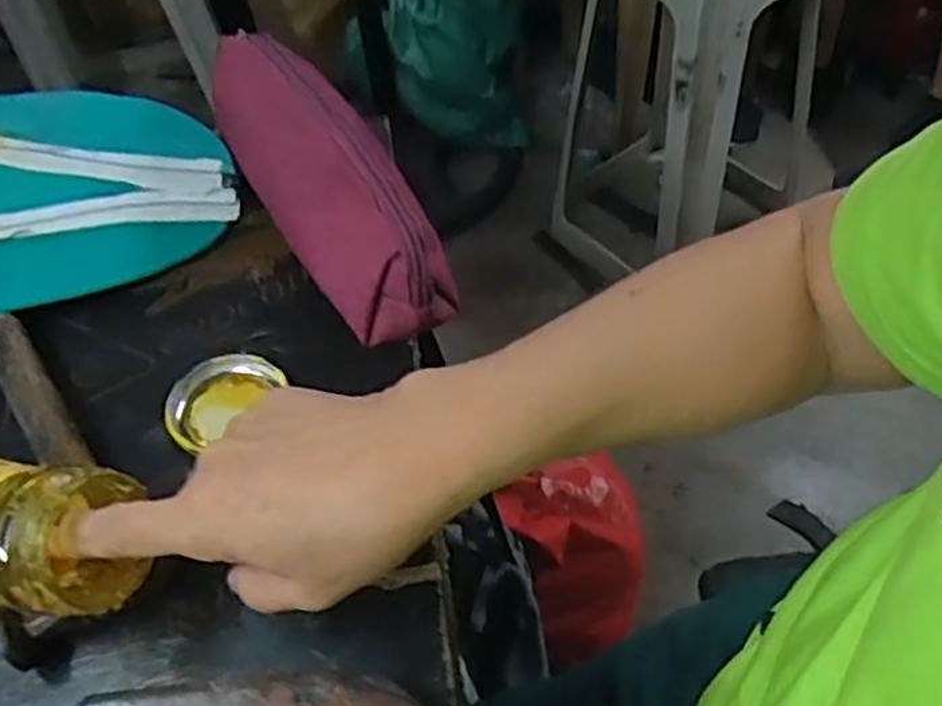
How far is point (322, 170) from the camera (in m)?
0.44
